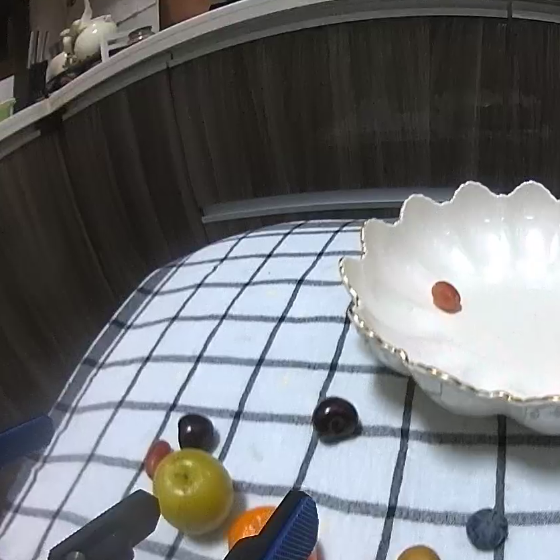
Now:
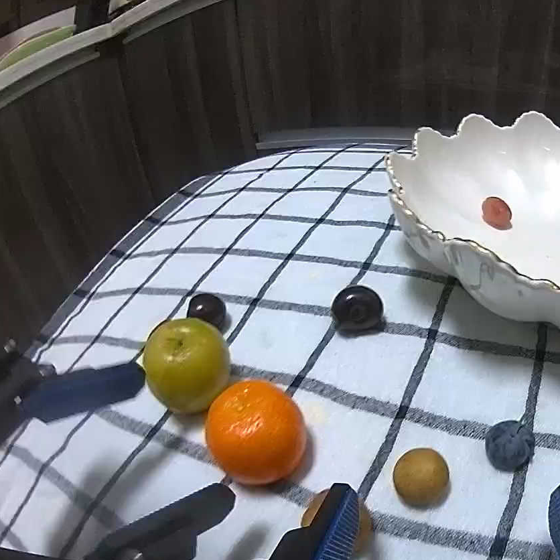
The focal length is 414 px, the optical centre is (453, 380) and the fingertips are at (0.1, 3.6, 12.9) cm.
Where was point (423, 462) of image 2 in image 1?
[419, 559]
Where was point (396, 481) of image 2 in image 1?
out of view
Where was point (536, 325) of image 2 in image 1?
[495, 417]
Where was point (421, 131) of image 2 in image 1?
[367, 220]
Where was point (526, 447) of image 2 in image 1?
[501, 530]
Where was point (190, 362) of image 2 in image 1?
[199, 494]
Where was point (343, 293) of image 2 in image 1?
[320, 407]
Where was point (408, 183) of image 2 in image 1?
[362, 287]
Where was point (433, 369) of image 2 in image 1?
[410, 467]
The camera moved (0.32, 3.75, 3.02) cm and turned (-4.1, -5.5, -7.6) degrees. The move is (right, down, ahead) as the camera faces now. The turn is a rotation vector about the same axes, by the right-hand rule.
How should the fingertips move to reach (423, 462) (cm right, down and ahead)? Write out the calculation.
Match in image 1: (419, 559)
Lens distortion: too large to triangulate
Depth by eye ≈ 15.6 cm
Right of the camera = (x − centre x) × depth / focal length = (423 − 453) × 15.6 / 414 = -1.1 cm
Down from the camera = (y − centre y) × depth / focal length = (462 − 380) × 15.6 / 414 = 3.1 cm
Offset = (right, down, depth) − fingertips = (-1.1, 3.1, 15.6) − (0.1, 3.6, 12.9) = (-1.2, -0.5, 2.7) cm
If I closed now, would that point be between the fingertips? no
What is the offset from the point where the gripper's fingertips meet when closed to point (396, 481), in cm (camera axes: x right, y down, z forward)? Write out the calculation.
Match in image 1: out of view, so can't triangulate
Depth by eye ≈ 15.7 cm
Right of the camera = (x − centre x) × depth / focal length = (396 − 453) × 15.7 / 414 = -2.2 cm
Down from the camera = (y − centre y) × depth / focal length = (481 − 380) × 15.7 / 414 = 3.8 cm
Offset = (right, down, depth) − fingertips = (-2.2, 3.8, 15.7) − (0.1, 3.6, 12.9) = (-2.3, 0.2, 2.8) cm
If I closed now, would that point be between the fingertips? no
